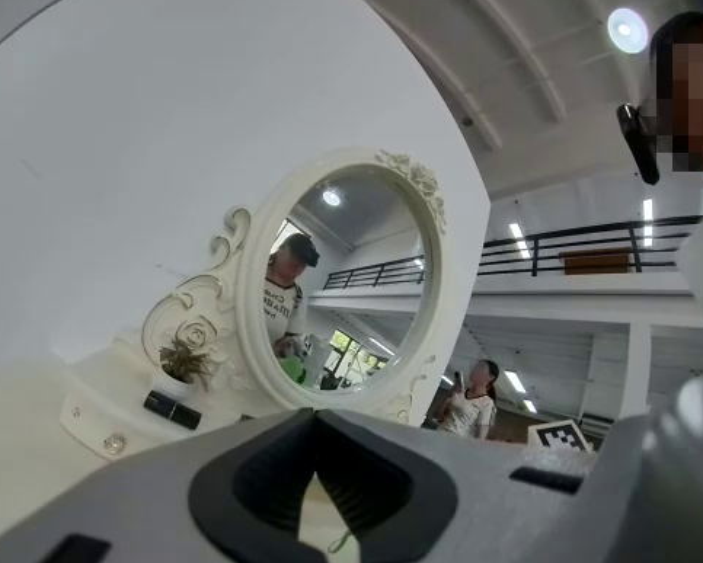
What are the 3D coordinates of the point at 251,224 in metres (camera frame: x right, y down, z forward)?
(-0.169, -0.101, 0.346)

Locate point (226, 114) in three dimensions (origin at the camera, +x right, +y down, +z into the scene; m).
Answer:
(-0.238, -0.350, 0.345)

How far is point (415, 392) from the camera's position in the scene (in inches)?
22.32

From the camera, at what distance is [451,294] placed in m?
0.669

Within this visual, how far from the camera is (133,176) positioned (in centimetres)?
24.9

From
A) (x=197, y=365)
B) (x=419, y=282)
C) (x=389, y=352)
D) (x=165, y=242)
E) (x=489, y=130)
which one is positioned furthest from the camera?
(x=489, y=130)

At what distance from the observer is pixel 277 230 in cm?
37.0

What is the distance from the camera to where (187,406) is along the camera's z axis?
0.203m

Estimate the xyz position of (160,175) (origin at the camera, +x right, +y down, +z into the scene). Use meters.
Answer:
(-0.322, -0.197, 0.279)

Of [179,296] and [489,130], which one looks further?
[489,130]

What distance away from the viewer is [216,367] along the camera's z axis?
11.93 inches

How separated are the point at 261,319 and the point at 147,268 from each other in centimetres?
21.6

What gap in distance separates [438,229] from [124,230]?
73.5 centimetres

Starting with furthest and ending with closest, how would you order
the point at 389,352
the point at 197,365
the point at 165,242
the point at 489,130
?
the point at 489,130
the point at 389,352
the point at 165,242
the point at 197,365

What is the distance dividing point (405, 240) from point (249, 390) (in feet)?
1.807

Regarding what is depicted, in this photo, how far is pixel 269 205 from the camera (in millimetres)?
368

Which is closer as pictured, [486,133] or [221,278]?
[221,278]

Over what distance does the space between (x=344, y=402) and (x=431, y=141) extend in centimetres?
88.7

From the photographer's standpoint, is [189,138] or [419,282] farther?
[419,282]

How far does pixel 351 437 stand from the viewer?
7.4cm

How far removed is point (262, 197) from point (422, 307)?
50.9 cm

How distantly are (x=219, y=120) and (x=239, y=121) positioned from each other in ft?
0.136

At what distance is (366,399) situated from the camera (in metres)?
0.455
